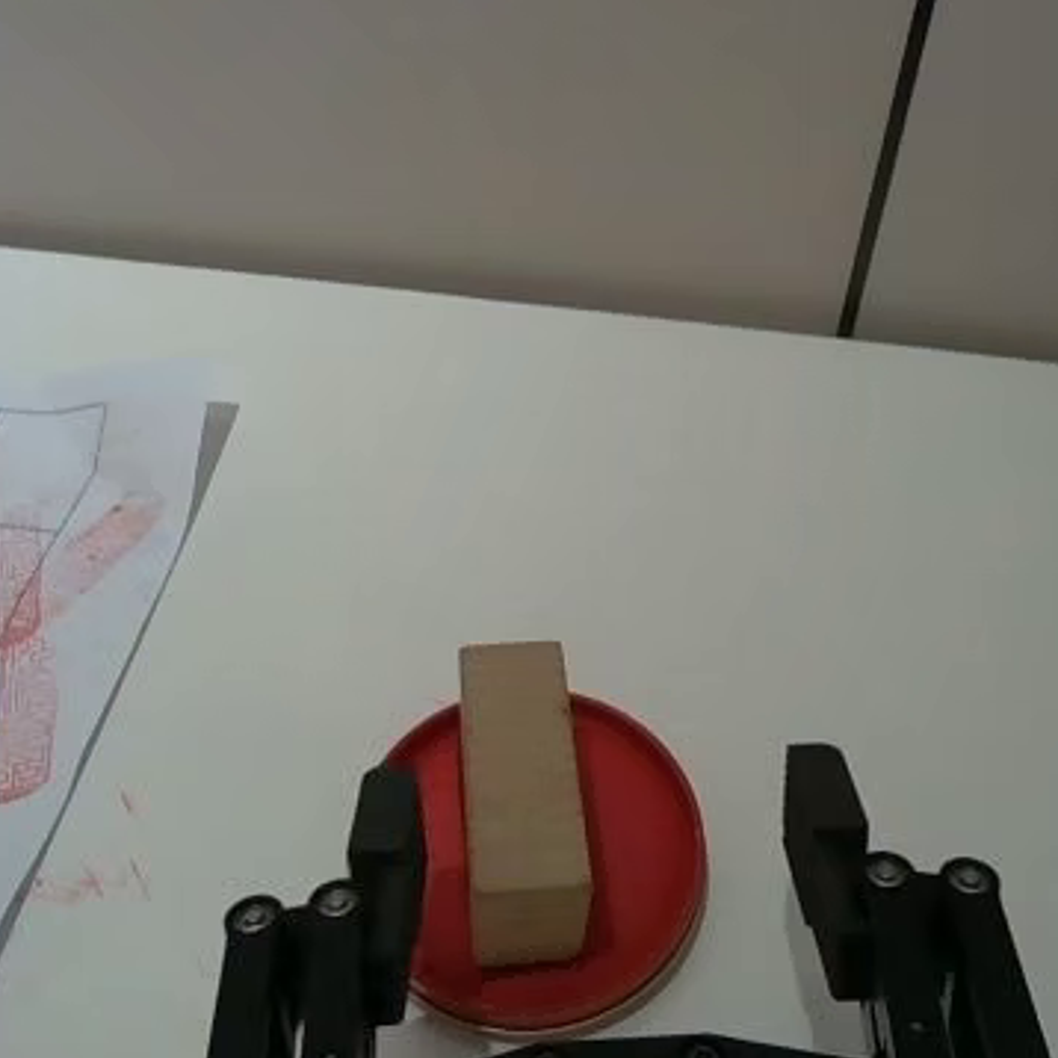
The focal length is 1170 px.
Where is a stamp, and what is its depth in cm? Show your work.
Location: (524, 799)
Edges: (516, 642), (535, 964)
Span in pixels = sqrt((535 - 516)**2 + (964 - 642)**2) = 323 px
True span ~ 5.7 cm
Distance = focal length * true span / span in pixels = 1170 * 5.7 / 323 = 20.6 cm
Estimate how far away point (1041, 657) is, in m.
0.271
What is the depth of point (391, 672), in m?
0.257
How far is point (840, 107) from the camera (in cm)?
30.7
